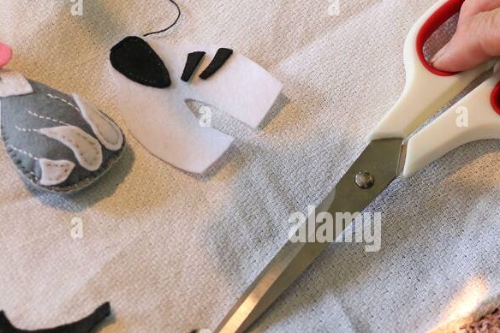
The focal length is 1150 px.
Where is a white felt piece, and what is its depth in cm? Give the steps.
Position in the image: (174, 110)
Endpoints: (124, 121), (278, 82)
Span in the image = √((278 - 124)² + (121 - 82)²) = 159 px
True span ≈ 7.5 cm
Depth = focal length · true span / span in the image = 1150 · 7.5 / 159 = 54.2 cm
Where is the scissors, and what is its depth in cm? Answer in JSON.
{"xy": [407, 149], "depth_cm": 53.3}
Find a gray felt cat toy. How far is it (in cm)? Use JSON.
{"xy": [18, 99], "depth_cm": 51.7}
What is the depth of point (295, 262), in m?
0.508
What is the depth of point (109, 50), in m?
0.554
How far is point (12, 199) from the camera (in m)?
0.516
